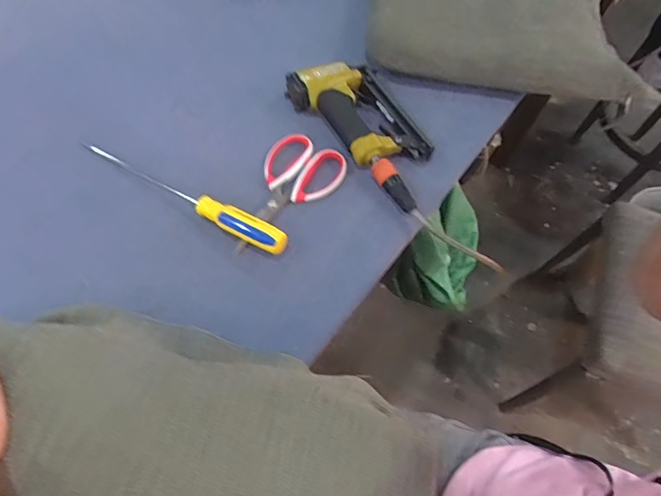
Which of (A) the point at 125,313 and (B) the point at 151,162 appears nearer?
(A) the point at 125,313

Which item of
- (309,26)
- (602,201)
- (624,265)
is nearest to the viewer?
(309,26)

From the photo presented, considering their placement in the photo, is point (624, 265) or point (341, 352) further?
point (341, 352)

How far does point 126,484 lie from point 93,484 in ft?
0.08

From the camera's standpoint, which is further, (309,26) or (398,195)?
(309,26)

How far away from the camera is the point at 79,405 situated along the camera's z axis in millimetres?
353

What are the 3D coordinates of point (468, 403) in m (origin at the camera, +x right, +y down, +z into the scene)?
(0.373, 0.421, 1.170)

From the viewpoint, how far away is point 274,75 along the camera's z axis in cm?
65.6

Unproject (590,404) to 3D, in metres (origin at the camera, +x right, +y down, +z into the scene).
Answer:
(0.700, 0.420, 1.165)

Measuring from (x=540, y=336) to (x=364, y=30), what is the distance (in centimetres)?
101.7

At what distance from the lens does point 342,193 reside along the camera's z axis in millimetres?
552

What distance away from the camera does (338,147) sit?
1.960ft

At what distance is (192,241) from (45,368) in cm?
18.8

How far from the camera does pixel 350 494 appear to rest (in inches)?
13.62

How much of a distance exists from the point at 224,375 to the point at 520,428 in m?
1.05

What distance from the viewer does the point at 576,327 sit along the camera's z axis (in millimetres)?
1292

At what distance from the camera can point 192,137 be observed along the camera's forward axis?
0.60 m

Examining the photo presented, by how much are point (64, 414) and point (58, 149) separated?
34.3cm

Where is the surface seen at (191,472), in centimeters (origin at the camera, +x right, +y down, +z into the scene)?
(-10.8, 17.4, 33.6)

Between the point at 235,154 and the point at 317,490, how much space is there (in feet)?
1.35

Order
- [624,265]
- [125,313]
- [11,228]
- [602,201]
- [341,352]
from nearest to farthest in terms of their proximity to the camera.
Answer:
[125,313]
[11,228]
[624,265]
[341,352]
[602,201]

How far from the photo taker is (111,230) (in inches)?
19.76

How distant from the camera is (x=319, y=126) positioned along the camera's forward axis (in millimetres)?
618
